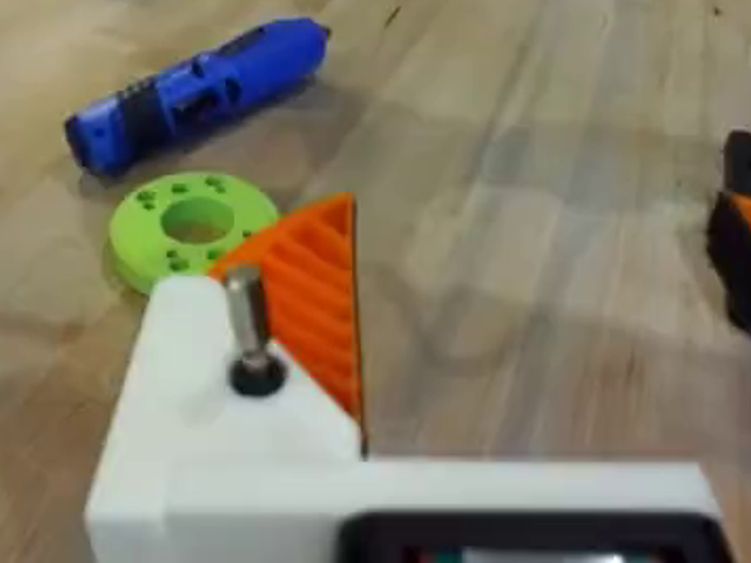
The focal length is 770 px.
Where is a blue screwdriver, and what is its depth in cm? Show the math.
Position in the image: (180, 102)
Opposite edges: (185, 62), (217, 127)
Apparent size = √((217 - 185)² + (127 - 62)²) = 72 px
Real size ≈ 4.5 cm
Depth = focal length × real size / apparent size = 770 × 4.5 / 72 = 48.1 cm
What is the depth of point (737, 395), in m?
0.37
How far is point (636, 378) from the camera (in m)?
0.37
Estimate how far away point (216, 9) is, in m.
0.64
